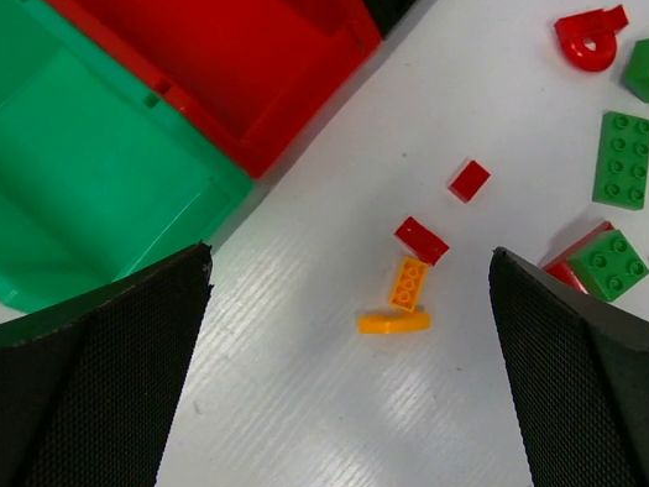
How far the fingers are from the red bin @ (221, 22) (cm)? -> I'd put it at 24.7 cm.
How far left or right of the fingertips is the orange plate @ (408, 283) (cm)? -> Around 3.1 cm to the right.
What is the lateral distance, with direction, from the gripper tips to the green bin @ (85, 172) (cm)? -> For the green bin @ (85, 172): 17.7 cm to the left.
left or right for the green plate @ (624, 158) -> That's right.
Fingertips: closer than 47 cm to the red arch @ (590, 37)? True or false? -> true
